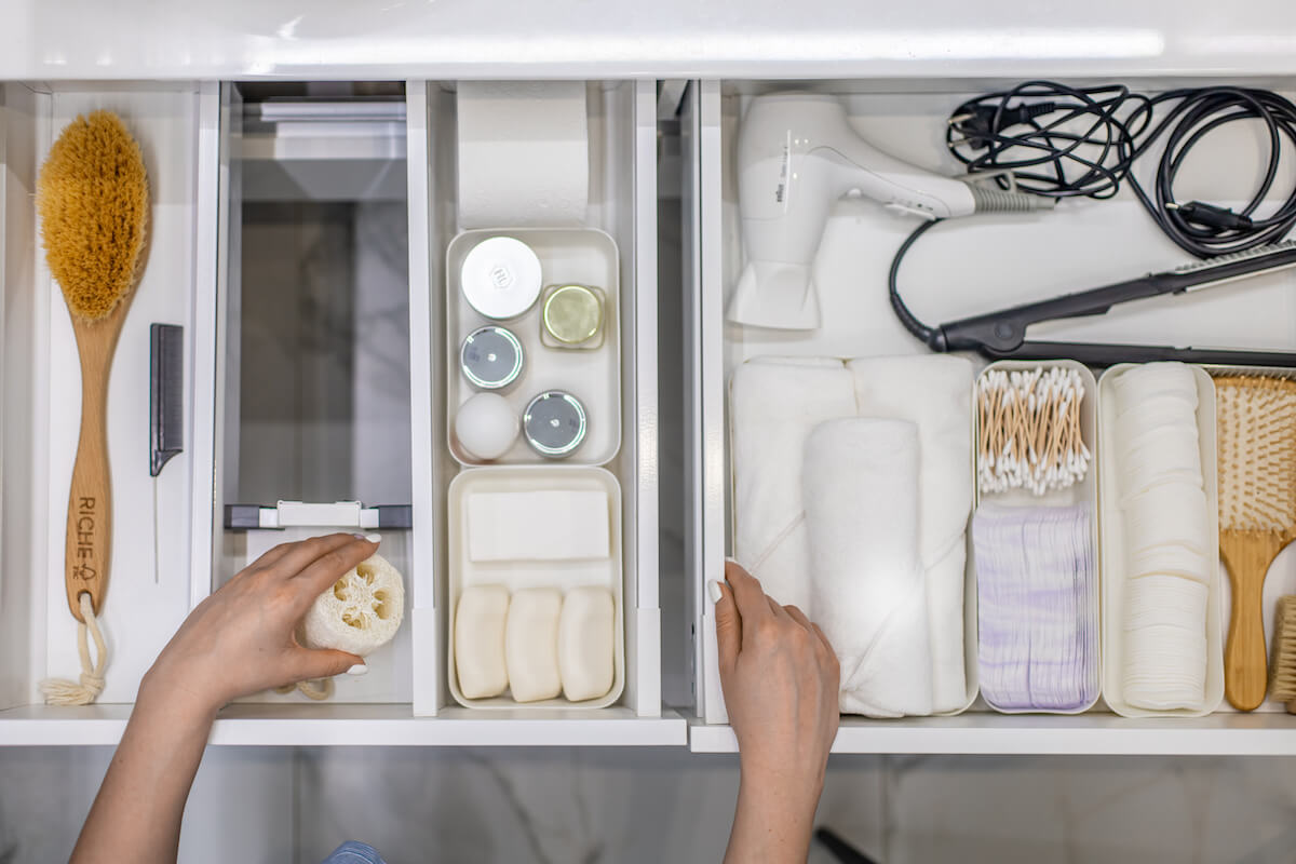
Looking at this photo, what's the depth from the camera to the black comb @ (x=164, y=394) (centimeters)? 68.9
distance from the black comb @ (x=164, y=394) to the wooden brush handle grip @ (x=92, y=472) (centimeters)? 7.7
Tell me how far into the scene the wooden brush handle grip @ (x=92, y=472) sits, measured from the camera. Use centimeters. 69.4
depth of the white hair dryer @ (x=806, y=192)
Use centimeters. 67.9
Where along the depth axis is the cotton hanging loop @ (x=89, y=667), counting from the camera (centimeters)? 68.6
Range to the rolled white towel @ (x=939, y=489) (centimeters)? 66.1
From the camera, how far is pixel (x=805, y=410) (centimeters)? 66.9
